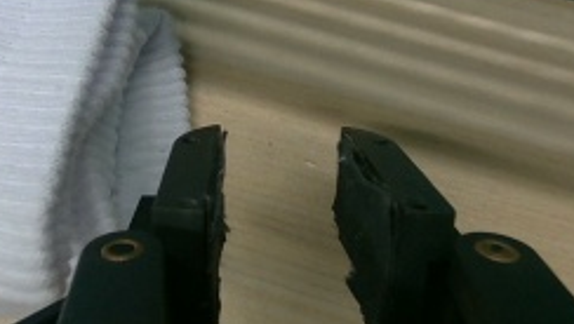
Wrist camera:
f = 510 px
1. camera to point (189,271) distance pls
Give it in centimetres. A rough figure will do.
7 centimetres
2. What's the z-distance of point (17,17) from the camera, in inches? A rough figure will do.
4 inches
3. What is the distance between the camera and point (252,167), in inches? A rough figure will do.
5 inches
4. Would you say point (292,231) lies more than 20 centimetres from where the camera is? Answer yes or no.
No
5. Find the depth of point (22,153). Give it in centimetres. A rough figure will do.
11 centimetres
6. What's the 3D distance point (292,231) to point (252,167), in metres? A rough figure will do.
0.02 metres
